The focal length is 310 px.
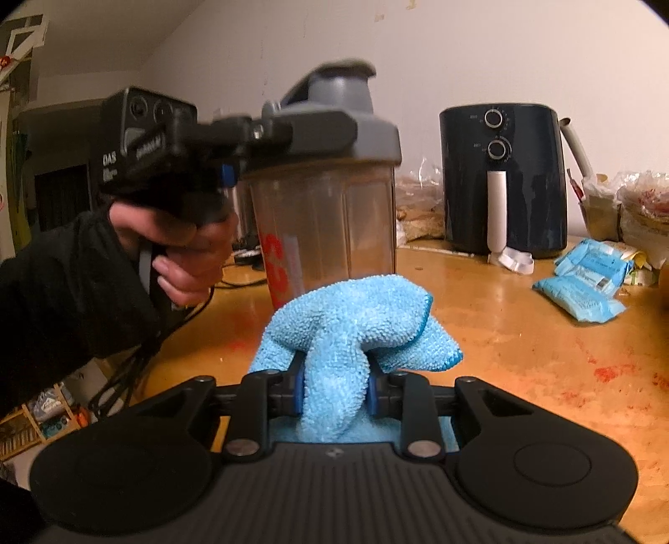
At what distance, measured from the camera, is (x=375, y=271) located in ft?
0.547

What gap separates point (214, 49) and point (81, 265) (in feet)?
6.280

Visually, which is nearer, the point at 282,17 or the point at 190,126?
the point at 190,126

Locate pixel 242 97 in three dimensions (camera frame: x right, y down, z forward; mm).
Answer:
(-474, -970, 1373)

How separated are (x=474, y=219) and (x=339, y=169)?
1.545 feet

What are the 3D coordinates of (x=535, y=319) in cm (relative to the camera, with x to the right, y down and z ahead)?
(21.9, 4.0, 28.2)

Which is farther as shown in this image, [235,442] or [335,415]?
[335,415]

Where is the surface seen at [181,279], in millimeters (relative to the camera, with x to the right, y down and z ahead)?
(-107, -2, 202)

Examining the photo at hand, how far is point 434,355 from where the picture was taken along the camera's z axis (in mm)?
112

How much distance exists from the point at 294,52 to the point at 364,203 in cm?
139.4

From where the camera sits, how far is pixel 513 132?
1.409 ft

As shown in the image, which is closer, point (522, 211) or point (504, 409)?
point (504, 409)

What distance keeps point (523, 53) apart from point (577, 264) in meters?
0.772

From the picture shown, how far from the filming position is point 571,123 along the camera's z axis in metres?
0.432

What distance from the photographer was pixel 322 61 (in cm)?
105.4

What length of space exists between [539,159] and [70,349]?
71.2 centimetres

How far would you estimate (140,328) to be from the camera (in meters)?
0.216

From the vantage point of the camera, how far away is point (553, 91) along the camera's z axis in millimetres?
627

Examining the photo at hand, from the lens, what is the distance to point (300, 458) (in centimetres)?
5.5

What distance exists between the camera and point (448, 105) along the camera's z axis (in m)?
0.853

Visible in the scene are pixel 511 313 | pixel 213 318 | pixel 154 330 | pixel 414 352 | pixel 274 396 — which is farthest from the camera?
pixel 213 318

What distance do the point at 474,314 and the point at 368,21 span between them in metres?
1.184

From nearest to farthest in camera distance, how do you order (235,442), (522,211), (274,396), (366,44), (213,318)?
(235,442)
(274,396)
(213,318)
(522,211)
(366,44)
